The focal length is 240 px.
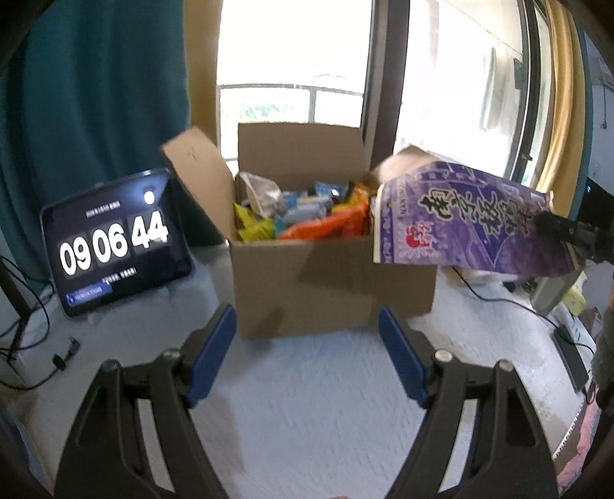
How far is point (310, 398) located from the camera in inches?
8.83

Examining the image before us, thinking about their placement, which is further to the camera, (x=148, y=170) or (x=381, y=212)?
(x=148, y=170)

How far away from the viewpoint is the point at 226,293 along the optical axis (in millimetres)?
342

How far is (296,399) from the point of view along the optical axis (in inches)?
8.76

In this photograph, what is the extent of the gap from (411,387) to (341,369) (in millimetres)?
207

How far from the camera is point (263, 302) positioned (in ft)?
0.788

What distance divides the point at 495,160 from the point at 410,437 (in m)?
1.856

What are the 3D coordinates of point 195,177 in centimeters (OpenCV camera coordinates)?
(-11.4, -7.4, 21.8)

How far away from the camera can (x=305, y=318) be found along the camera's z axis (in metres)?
0.257

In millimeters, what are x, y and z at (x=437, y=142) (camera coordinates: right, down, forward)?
(1337, -1071, 1930)

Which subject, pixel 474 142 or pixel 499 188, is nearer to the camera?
pixel 499 188

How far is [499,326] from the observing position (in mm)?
297

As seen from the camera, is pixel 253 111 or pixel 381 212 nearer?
pixel 381 212

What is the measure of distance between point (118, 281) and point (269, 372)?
0.259m

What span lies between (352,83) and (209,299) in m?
2.114

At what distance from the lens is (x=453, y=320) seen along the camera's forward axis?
319 mm

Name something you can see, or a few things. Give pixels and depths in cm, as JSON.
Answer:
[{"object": "clock", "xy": [114, 241], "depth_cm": 26.8}, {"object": "open cardboard box", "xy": [329, 291], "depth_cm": 25.5}]

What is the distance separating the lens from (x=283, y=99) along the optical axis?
158.6 cm
